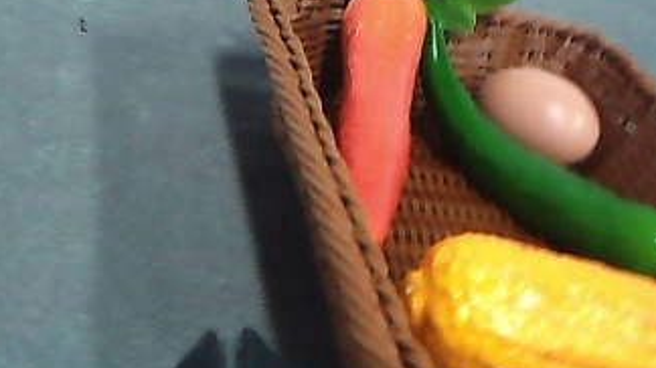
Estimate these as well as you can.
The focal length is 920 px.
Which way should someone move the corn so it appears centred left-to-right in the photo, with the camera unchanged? Left.
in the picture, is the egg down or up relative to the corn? Up.
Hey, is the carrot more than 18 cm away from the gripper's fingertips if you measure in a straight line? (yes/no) Yes.
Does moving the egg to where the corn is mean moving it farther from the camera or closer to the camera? Closer.
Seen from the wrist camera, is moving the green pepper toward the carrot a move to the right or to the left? Left.
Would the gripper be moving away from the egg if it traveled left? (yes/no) Yes.
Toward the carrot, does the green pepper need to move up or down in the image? Up.
